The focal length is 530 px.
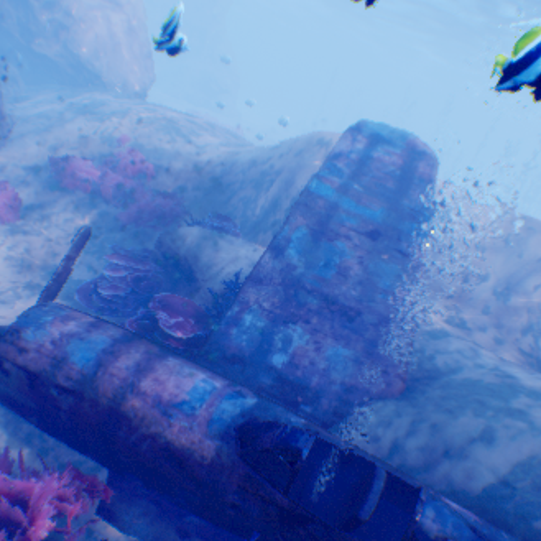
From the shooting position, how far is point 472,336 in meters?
8.68

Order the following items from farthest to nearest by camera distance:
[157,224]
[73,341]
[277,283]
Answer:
1. [157,224]
2. [277,283]
3. [73,341]

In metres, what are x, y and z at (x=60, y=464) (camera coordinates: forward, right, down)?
(6.05, -2.46, 2.29)

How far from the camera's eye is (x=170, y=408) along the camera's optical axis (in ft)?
17.1

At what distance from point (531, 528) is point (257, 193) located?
8.95 m

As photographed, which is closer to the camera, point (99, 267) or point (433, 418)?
point (433, 418)

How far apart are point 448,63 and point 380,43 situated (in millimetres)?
9962

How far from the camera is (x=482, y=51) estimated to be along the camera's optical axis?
49.2 m

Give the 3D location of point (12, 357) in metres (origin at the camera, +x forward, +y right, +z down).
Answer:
(5.79, -2.84, 0.98)

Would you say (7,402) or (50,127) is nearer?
(7,402)

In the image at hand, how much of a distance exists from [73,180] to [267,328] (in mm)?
7419

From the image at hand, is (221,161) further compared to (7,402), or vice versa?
(221,161)

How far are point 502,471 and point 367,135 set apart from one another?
6.18 m

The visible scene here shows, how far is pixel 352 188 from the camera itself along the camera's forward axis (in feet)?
28.8

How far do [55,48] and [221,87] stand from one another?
2581 centimetres

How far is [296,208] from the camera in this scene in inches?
335

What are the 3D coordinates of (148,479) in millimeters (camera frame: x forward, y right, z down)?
(5329, -1259, 2174)

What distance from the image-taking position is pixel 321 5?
58.8m

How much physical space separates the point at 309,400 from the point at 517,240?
5.88 meters

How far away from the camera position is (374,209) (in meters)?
8.56

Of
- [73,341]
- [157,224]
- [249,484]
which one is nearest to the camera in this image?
[249,484]

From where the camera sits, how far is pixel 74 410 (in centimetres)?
545

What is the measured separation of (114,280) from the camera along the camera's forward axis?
8977mm
